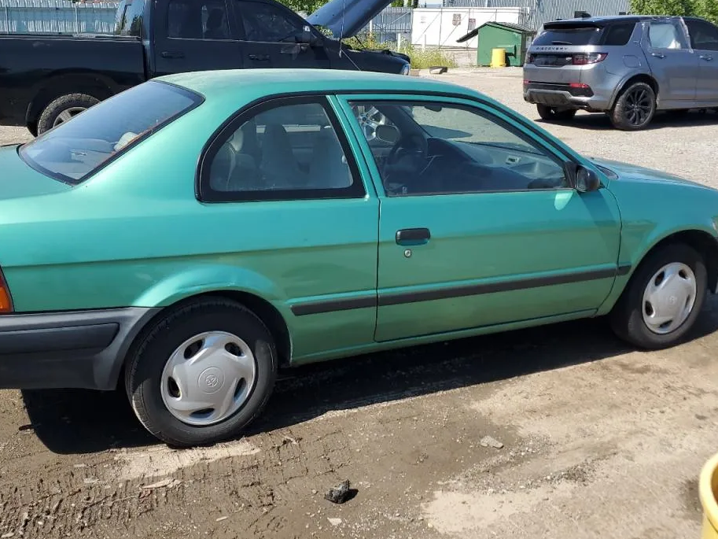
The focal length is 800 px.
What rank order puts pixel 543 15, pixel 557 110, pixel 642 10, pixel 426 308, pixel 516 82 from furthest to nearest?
pixel 543 15
pixel 642 10
pixel 516 82
pixel 557 110
pixel 426 308

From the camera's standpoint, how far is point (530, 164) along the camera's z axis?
4388mm

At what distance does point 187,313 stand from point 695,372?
9.49 ft

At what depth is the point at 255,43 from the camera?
1016cm

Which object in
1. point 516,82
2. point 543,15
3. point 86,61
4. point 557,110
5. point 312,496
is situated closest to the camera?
point 312,496

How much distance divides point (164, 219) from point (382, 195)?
1040mm

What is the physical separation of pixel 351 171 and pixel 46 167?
4.74 feet

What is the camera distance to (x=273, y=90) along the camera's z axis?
3.68 metres

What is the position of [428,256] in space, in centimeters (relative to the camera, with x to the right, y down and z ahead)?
(33, -6, 386)

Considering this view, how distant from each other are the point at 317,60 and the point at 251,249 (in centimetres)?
762

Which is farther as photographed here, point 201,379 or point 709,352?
point 709,352

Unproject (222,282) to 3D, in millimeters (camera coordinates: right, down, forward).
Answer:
(-579, 53, 3367)

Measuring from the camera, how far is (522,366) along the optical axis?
4.60m

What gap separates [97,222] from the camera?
10.4ft

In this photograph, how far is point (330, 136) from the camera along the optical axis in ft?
12.4

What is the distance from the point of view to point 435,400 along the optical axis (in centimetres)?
412

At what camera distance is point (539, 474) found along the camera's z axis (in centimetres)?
352

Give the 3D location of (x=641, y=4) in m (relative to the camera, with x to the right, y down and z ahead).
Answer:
(11.83, -11.14, 34.09)

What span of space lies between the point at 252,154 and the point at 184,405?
115cm

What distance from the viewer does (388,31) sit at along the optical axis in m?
39.9

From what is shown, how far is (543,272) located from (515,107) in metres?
12.3

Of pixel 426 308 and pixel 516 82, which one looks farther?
pixel 516 82

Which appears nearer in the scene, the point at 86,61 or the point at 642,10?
the point at 86,61
